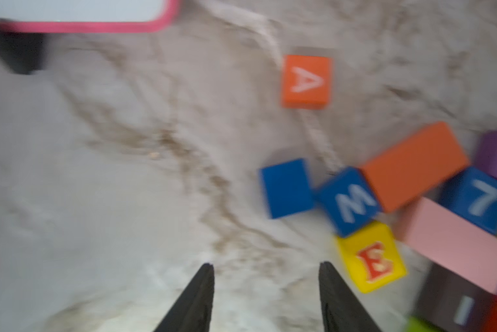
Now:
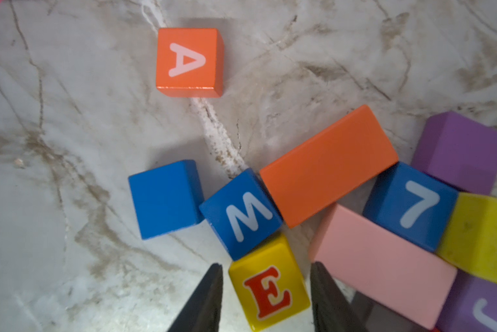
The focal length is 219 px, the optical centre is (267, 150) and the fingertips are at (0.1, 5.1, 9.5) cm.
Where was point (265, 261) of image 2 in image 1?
[371, 238]
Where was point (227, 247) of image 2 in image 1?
[337, 226]
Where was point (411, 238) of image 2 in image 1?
[478, 223]
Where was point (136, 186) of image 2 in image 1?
[267, 176]
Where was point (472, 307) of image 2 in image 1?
out of view
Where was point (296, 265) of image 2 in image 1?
[394, 242]
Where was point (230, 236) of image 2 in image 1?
[341, 218]
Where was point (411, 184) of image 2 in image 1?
[477, 182]
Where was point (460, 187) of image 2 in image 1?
out of view
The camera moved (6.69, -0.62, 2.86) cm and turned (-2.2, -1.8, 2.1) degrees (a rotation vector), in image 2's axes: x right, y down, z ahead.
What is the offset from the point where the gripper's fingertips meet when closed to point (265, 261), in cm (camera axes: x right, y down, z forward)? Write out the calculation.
Same point in image 1: (371, 238)
Lens distortion: small
Without the rotation = (371, 238) rotated by (2.2, 1.8, -2.1) degrees = (381, 226)
Disparity in x = 381 − 265 = 116 px
Pixels from centre = 381 − 267 = 114 px
Depth = (focal length × move right − pixels from centre × move ahead) ÷ disparity = (219 × 6.69 − 114 × 2.86) ÷ 116 = (1465.11 − 326.04) ÷ 116 = 1139.07 ÷ 116 = 9.8 cm
Right of the camera ≈ -0.1 cm
Down from the camera ≈ 4.7 cm
Offset = (right, down, depth) − fingertips = (-0.1, 4.7, 9.8) − (0.1, 5.1, 9.5) = (-0.2, -0.4, 0.3) cm
Between the fingers? yes
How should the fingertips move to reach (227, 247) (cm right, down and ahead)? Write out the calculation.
Same point in image 1: (337, 226)
Lens distortion: small
Without the rotation = (337, 226) rotated by (2.2, 1.8, -2.1) degrees = (346, 215)
Disparity in x = 346 − 227 = 119 px
Pixels from centre = 346 − 267 = 79 px
Depth = (focal length × move right − pixels from centre × move ahead) ÷ disparity = (219 × 6.69 − 79 × 2.86) ÷ 119 = (1465.11 − 225.94) ÷ 119 = 1239.17 ÷ 119 = 10.4 cm
Right of the camera ≈ -1.9 cm
Down from the camera ≈ 4.3 cm
Offset = (right, down, depth) − fingertips = (-1.9, 4.3, 10.4) − (0.1, 5.1, 9.5) = (-2.0, -0.8, 0.9) cm
Between the fingers? maybe
